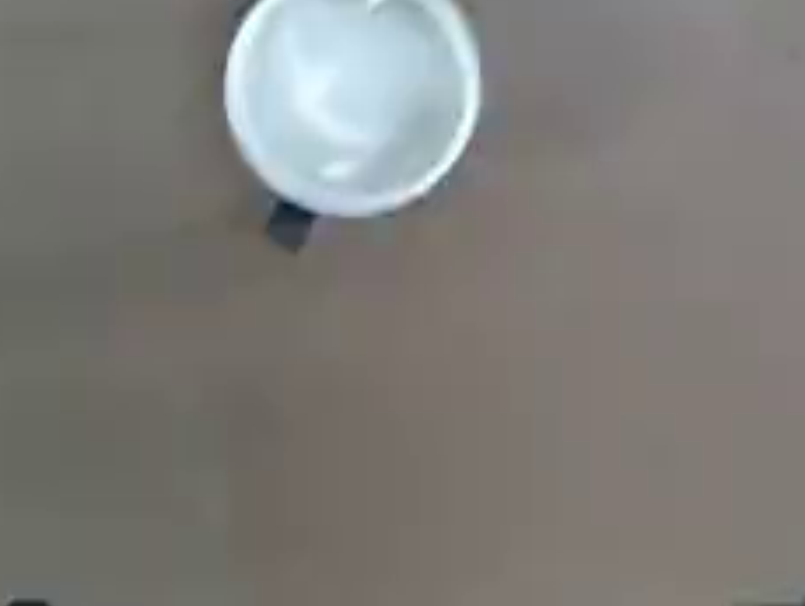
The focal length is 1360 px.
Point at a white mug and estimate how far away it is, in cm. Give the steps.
Pixel: (355, 75)
Opposite edges: (231, 134), (473, 42)
Apparent span = sqrt((473 - 231)^2 + (134 - 42)^2) = 259 px
Real span ≈ 10.3 cm
Depth = focal length * real span / apparent span = 1360 * 10.3 / 259 = 54.1 cm
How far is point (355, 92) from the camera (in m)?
0.57
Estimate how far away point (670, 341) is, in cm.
63.6
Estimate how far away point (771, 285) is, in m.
0.63
